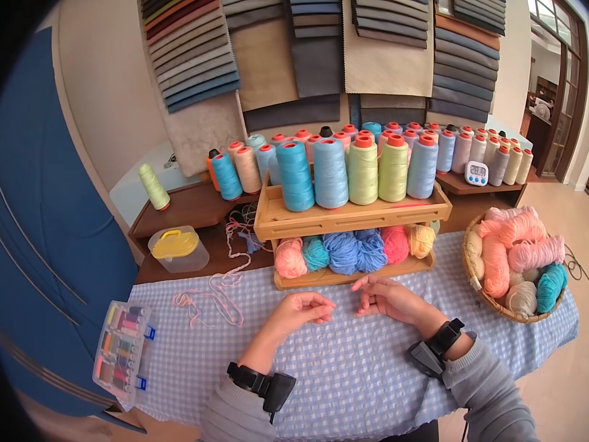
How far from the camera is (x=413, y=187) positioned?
344 mm

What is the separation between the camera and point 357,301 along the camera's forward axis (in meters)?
0.389

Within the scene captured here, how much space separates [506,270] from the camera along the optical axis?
279mm

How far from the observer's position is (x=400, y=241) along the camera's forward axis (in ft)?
1.247

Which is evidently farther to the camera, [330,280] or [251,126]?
[251,126]

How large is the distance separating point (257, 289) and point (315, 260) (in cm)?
13.9

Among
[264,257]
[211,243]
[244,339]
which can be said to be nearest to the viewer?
[244,339]

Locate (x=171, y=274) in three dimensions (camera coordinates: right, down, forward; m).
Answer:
(-0.317, 0.131, 0.506)

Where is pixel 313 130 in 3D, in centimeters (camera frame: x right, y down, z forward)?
(4.2, -22.1, 51.9)

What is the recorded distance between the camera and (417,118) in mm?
490

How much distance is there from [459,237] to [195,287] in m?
0.627

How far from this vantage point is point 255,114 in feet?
1.678

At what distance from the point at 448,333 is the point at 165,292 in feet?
1.939

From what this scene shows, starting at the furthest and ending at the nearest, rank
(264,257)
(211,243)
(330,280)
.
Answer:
(211,243) > (264,257) > (330,280)

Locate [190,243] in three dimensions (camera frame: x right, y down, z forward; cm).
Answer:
(-23.6, 4.8, 47.1)

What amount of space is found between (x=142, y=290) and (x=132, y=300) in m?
0.045

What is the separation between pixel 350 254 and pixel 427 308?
0.167 meters

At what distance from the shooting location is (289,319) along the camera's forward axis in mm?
329

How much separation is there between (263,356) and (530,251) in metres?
0.517

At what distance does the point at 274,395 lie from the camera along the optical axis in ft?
0.854

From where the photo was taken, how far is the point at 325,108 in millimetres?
501

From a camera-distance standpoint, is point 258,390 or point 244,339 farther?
point 244,339

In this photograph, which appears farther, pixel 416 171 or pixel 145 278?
pixel 145 278
